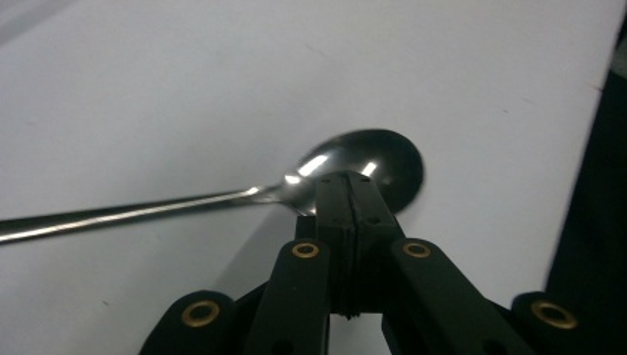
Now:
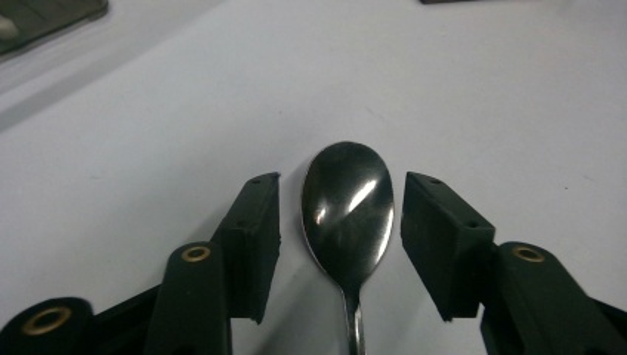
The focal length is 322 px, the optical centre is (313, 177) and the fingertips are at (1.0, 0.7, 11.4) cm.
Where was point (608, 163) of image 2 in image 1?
[549, 85]
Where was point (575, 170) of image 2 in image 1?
[516, 94]
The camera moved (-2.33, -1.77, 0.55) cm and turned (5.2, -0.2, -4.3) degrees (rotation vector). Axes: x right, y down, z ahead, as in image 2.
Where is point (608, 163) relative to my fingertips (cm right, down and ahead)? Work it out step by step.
Match in image 1: (549, 85)
Lens distortion: small
Corrected for the turn = (549, 85) rotated by (-5.2, 0.2, 4.3) degrees = (551, 133)
Shift in x = 551 - 608 = -57 px
Pixels from centre = 551 - 313 = 238 px
Depth = (focal length × move right - pixels from centre × move ahead) / shift = (322 × (-2.33) - 238 × 0.55) / (-57) = (-750.26 - 130.9) / (-57) = -881.16 / (-57) = 15.5 cm
Right of the camera = (x - centre x) × depth / focal length = (608 - 313) × 15.5 / 322 = 14.2 cm
Down from the camera = (y - centre y) × depth / focal length = (163 - 177) × 15.5 / 322 = -0.7 cm
From the fingertips = (right, down, depth) - fingertips = (14.2, -0.7, 15.5) - (1.0, 0.7, 11.4) = (13.2, -1.4, 4.1) cm
Would closing now pinch that exact spot? no
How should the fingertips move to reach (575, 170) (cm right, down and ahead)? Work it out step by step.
Match in image 1: (516, 94)
Lens distortion: small
Corrected for the turn = (516, 94) rotated by (-5.2, 0.2, 4.3) degrees = (519, 139)
Shift in x = 519 - 575 = -56 px
Pixels from centre = 519 - 313 = 206 px
Depth = (focal length × move right - pixels from centre × move ahead) / shift = (322 × (-2.33) - 206 × 0.55) / (-56) = (-750.26 - 113.3) / (-56) = -863.56 / (-56) = 15.4 cm
Right of the camera ≈ 12.7 cm
Down from the camera ≈ -0.3 cm
From the fingertips = (right, down, depth) - fingertips = (12.7, -0.3, 15.4) - (1.0, 0.7, 11.4) = (11.7, -1.0, 4.0) cm
Would closing now pinch that exact spot? no
